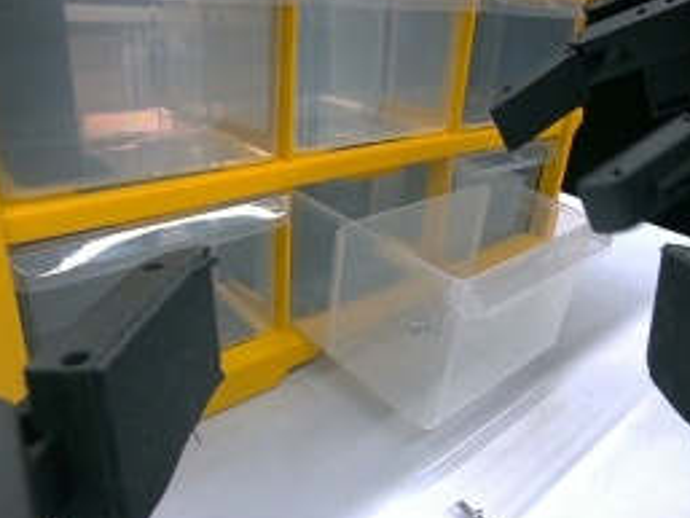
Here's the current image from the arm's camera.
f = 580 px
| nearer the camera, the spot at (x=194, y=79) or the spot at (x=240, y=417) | the spot at (x=194, y=79) |
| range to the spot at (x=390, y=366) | 10.4 inches |
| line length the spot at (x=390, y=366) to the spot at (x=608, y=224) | 4.8 inches |
